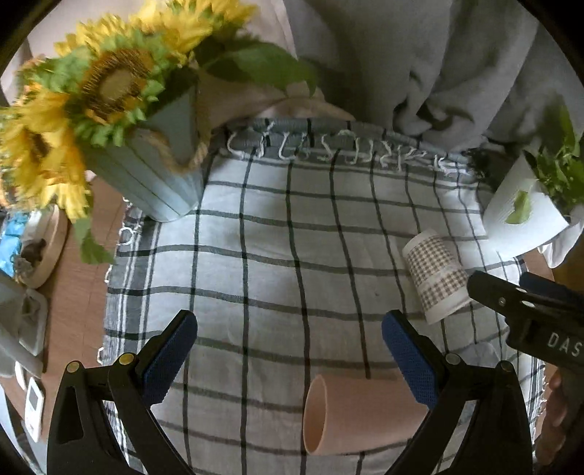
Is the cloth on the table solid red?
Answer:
No, it is whitish with dark checked lines.
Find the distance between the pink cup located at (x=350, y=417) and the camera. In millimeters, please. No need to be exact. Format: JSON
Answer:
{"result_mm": 120}
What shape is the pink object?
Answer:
Roughly cylindrical
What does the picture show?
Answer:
A gripper with black fingers hovers over a white and dark checked cloth holding a pink cylindrical object and a smaller patterned one, with artificial sunflowers and a green plant nearby.
